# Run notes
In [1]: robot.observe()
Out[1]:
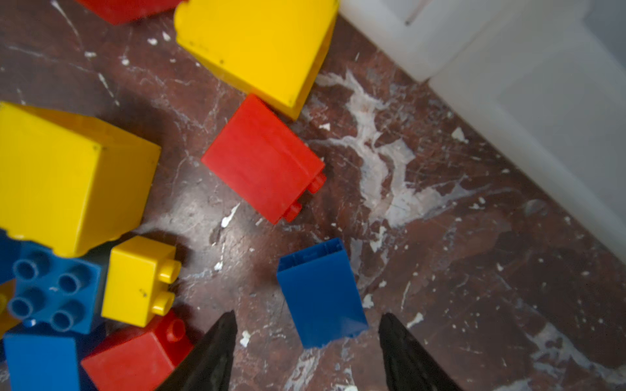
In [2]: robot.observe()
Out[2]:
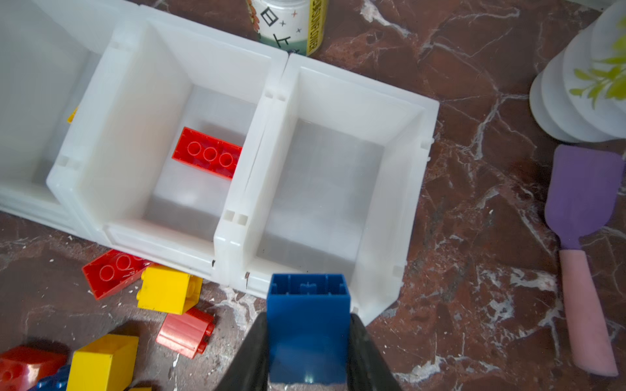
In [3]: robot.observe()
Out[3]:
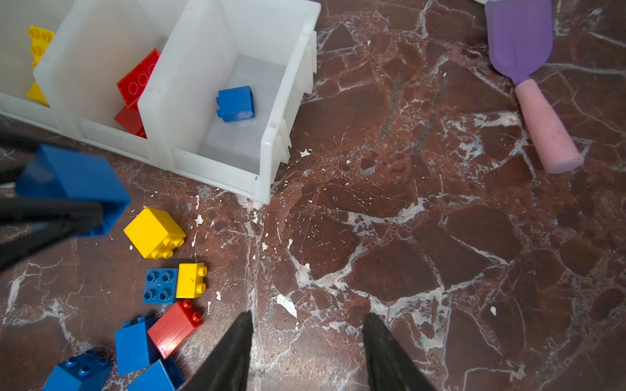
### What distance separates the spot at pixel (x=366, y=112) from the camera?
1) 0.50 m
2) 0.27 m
2) 0.27 m

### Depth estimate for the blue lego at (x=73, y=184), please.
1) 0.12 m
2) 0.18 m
1) 0.12 m

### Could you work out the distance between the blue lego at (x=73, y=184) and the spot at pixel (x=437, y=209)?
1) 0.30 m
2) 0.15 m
1) 0.30 m

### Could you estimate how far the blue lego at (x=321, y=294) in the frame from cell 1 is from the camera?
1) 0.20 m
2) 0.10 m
2) 0.10 m

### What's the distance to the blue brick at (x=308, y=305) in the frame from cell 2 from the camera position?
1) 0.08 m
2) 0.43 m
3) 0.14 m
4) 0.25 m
1) 0.08 m

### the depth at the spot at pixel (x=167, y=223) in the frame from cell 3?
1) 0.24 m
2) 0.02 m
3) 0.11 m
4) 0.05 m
1) 0.24 m

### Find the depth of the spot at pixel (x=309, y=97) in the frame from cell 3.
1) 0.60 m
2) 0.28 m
2) 0.28 m

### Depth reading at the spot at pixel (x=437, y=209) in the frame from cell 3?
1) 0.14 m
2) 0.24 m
2) 0.24 m

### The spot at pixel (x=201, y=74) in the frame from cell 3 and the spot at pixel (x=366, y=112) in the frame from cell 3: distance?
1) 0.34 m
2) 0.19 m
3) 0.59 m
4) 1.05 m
2) 0.19 m

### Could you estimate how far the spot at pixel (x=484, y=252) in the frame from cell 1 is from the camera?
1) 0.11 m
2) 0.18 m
1) 0.11 m

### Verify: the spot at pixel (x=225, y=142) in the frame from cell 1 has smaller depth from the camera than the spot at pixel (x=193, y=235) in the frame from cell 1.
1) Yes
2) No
1) Yes

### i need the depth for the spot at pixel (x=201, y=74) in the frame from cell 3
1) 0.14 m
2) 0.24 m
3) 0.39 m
2) 0.24 m

